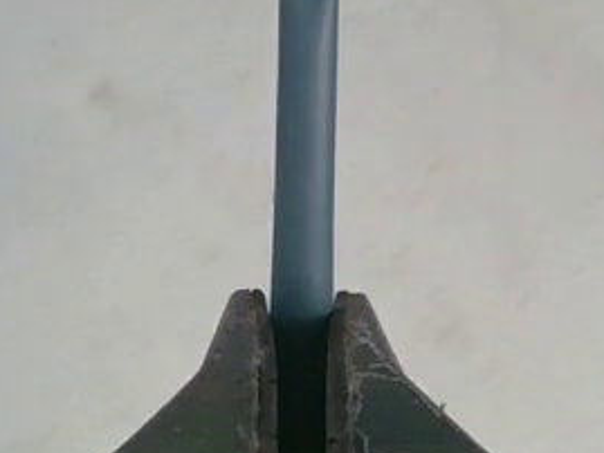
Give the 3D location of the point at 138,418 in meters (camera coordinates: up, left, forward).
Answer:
(-0.072, 0.061, 0.366)

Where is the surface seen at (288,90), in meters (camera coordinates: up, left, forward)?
(0.018, 0.002, 0.124)

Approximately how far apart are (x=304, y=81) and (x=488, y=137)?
31.3 centimetres

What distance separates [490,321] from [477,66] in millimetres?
115

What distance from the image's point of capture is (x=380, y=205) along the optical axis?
15.99 inches

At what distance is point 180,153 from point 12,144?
0.215 feet

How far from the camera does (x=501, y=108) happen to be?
1.408 feet

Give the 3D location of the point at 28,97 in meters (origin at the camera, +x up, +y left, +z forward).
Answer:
(0.051, 0.109, 0.385)

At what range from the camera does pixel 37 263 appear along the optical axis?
0.370 metres

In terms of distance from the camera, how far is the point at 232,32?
16.13 inches

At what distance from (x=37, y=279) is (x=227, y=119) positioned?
100 mm

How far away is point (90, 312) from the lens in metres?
0.370

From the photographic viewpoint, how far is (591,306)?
416mm

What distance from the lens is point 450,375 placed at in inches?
15.56

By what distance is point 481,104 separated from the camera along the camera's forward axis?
1.404 ft

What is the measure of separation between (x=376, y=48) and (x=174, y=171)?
0.349 ft

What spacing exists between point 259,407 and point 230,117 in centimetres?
31.1

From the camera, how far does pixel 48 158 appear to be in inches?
14.99
